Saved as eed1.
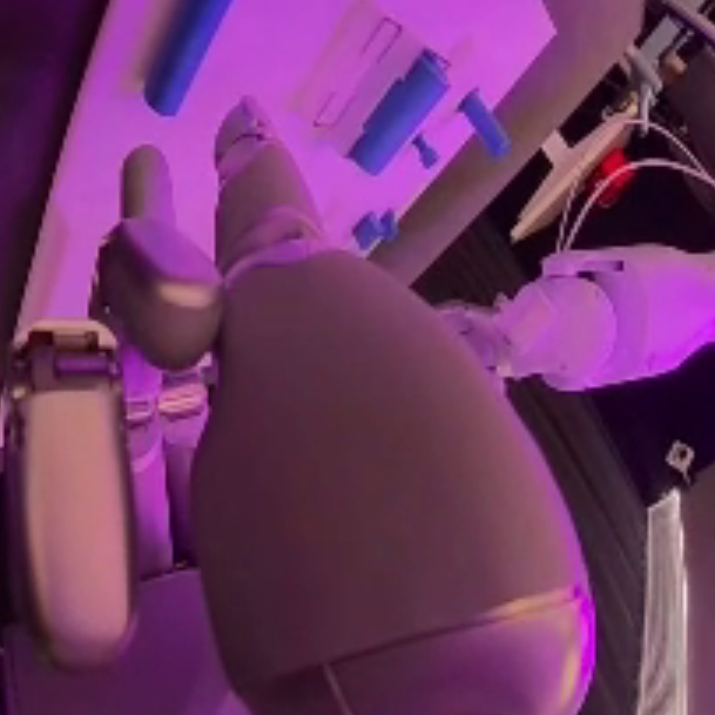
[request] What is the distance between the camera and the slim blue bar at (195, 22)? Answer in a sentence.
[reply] The depth of the slim blue bar at (195, 22) is 0.119 m.
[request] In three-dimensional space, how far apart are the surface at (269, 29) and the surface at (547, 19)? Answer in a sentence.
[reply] The surface at (269, 29) and the surface at (547, 19) are 0.287 m apart.
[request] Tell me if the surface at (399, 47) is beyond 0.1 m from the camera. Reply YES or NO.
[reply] YES
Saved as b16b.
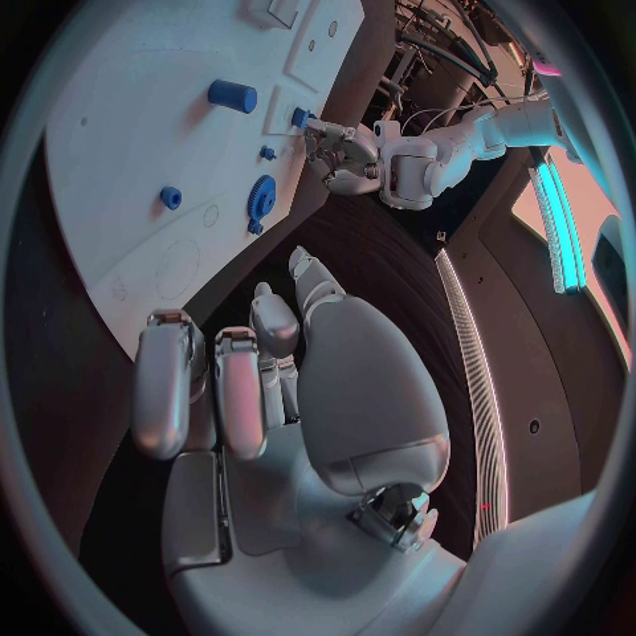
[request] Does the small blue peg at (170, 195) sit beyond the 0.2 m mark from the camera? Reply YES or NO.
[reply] NO
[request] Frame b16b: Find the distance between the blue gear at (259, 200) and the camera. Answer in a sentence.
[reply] The blue gear at (259, 200) appears at a camera distance of 0.239 m.
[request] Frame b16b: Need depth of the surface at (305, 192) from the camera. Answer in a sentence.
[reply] The estimated depth of the surface at (305, 192) from the camera is 0.458 m.
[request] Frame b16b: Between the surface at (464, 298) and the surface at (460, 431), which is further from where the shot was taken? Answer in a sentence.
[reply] Ranking the surface at (460, 431) and the surface at (464, 298) by depth, the farther comes out as the surface at (464, 298).
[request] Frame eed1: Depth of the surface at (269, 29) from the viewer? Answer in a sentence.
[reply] The estimated depth of the surface at (269, 29) from the camera is 0.160 m.
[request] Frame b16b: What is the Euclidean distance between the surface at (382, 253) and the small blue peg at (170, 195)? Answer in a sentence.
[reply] A string stretched from the surface at (382, 253) to the small blue peg at (170, 195) would measure 1.688 m.
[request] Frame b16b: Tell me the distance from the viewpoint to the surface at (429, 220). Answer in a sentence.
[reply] The surface at (429, 220) lies at roughly 2.290 m from the camera.
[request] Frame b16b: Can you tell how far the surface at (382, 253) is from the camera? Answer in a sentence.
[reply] The distance between the lens and the surface at (382, 253) is 1.555 m.
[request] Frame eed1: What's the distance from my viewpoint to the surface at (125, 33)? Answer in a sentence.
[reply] The range from the camera to the surface at (125, 33) is 0.118 m.
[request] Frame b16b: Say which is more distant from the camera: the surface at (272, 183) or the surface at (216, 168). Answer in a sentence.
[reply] Between the surface at (272, 183) and the surface at (216, 168), the object deeper in the scene is the surface at (272, 183).
